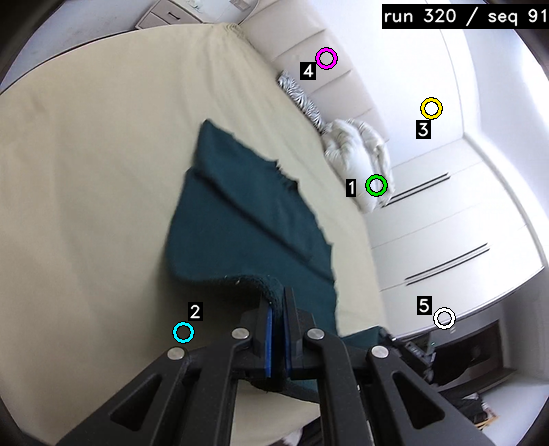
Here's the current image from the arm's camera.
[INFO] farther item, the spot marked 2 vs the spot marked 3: spot marked 3
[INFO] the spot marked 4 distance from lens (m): 1.27
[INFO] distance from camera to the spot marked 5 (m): 1.39
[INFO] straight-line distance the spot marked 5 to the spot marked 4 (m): 2.52
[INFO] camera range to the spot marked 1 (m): 1.46
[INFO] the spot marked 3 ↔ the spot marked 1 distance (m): 1.48
